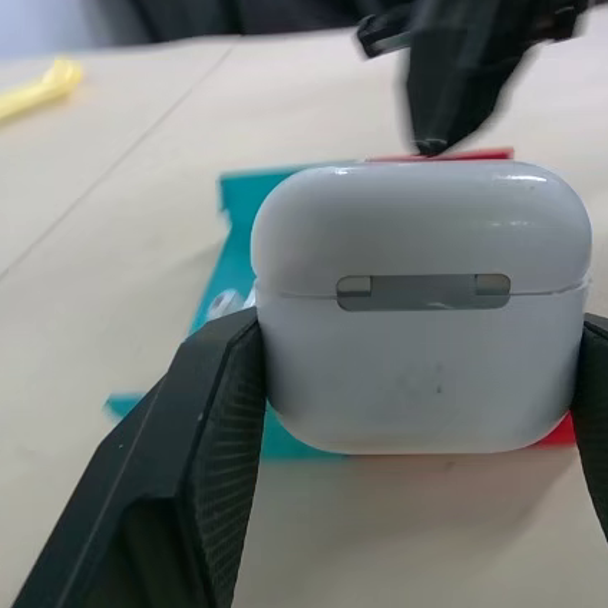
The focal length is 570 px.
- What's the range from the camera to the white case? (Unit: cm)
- 8.5 centimeters
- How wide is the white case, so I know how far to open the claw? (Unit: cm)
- 5.1 centimeters
